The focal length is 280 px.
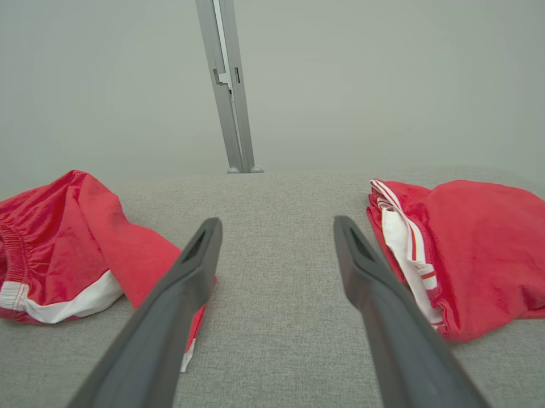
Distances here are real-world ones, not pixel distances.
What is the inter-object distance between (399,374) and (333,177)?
405mm

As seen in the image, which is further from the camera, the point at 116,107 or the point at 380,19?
the point at 116,107

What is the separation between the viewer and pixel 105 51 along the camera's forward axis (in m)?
0.67

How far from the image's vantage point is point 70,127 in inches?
31.36

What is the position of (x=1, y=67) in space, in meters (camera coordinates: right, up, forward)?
(-0.732, 0.370, 0.715)

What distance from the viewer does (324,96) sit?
0.68 m

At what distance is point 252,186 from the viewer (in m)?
0.44

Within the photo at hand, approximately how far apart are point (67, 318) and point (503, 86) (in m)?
0.89

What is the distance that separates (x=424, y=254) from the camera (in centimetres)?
25.5

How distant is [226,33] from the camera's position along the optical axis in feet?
2.06

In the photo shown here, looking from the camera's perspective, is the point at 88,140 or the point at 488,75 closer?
the point at 488,75

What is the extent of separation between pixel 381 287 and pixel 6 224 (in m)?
0.39

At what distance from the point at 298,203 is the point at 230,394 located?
0.24 metres

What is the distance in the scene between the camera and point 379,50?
617mm

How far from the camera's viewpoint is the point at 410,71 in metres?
0.63

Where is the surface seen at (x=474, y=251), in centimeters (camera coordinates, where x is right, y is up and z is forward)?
(18.4, -4.3, 25.4)

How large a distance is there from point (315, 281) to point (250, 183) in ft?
0.74

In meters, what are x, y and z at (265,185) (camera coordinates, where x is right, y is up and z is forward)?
(-0.009, 0.030, 0.446)

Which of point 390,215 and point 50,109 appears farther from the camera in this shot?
point 50,109

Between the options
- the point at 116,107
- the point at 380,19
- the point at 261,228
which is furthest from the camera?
the point at 116,107

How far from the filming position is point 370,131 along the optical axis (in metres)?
0.72

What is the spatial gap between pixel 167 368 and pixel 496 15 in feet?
2.66

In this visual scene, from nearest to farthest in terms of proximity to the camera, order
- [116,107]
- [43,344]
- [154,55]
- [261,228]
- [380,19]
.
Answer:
[43,344], [261,228], [380,19], [154,55], [116,107]
